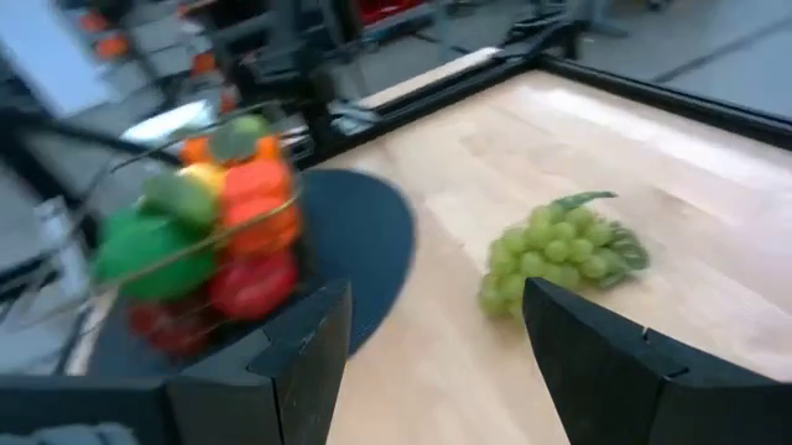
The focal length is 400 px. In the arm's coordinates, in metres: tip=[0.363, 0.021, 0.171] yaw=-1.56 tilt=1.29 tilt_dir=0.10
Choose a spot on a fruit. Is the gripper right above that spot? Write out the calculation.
Fruit: at (251, 286)
Spot straight below the gripper: below the image
Gap right in the image ~ -0.177 m
Gap up in the image ~ 0.162 m
Image right, in the arm's axes = (cos(yaw), sin(yaw)) = (cos(-1.56), sin(-1.56)) = (0.011, -1.000)
Image up, in the arm's axes = (-sin(yaw), cos(yaw)) = (1.000, 0.011)
Move = gap right * image right + gap up * image up = -0.177 * (0.011, -1.000) + 0.162 * (1.000, 0.011) = (0.160, 0.179) m
Target = tip + move = (0.363, 0.021) + (0.160, 0.179) = (0.523, 0.200) m
Distance to move = sqrt(0.160**2 + 0.179**2) = 0.240 m
Lined up (within 0.02 m)? 0.240 >= 0.02, so no
